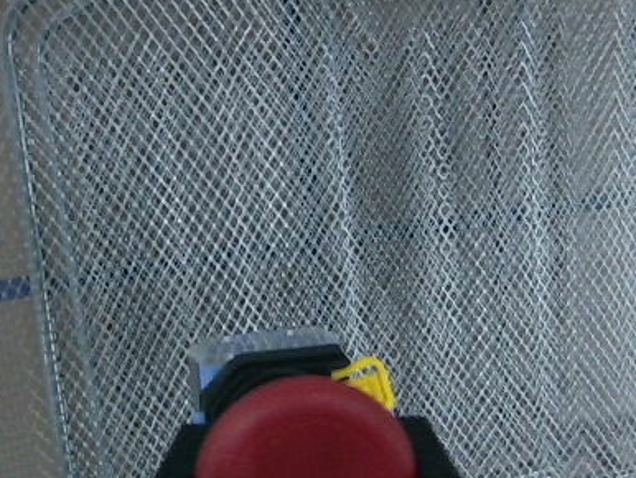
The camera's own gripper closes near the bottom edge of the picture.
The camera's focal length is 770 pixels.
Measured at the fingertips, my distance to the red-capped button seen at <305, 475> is 2.7 centimeters.
